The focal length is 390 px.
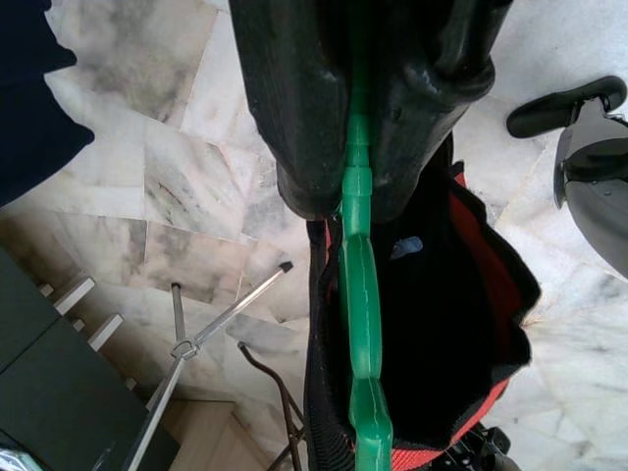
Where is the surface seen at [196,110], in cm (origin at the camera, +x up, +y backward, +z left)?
(31.9, -93.7, 27.9)

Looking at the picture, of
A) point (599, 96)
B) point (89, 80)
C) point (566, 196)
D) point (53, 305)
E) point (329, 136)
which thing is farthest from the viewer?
point (53, 305)

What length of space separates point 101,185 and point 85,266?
1.309 ft

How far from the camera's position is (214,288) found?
1.29m

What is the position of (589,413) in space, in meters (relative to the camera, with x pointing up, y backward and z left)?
(-0.531, -1.216, -0.863)

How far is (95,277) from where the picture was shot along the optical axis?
1.41 m

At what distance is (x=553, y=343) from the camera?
1.09m

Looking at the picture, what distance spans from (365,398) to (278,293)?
3.861 feet

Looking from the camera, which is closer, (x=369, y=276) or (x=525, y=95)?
(x=369, y=276)

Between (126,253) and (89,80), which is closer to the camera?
(89,80)

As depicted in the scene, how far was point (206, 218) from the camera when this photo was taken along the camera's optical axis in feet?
3.69

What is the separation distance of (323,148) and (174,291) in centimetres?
130.6

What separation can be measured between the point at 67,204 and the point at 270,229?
0.68 m

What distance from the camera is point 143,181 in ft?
3.60

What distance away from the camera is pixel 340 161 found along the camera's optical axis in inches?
2.67

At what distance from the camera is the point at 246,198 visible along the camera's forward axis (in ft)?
3.44

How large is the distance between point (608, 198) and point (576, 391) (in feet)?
3.55

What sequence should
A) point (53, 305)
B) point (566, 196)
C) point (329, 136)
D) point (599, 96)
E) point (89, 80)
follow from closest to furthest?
point (329, 136), point (566, 196), point (599, 96), point (89, 80), point (53, 305)

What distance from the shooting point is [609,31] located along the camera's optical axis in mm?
660

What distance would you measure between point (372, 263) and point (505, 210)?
0.93 m

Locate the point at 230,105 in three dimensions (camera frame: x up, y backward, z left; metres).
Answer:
(0.321, -0.909, 0.193)

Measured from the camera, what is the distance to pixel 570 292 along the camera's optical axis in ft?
3.21

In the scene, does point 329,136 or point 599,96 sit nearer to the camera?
point 329,136
